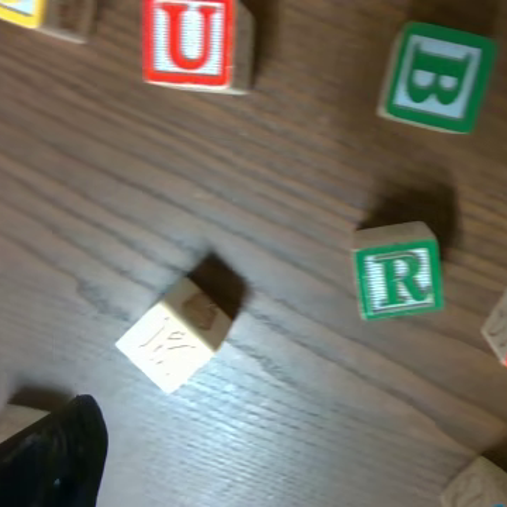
Prompt: 2.5 in: is the green-faced cube at [442, 57] wider than that?
A) No
B) Yes
Response: A

Prompt: Camera-to-green-faced cube at [442, 57] range?
A) 5.7 in
B) 3.9 in
Response: A

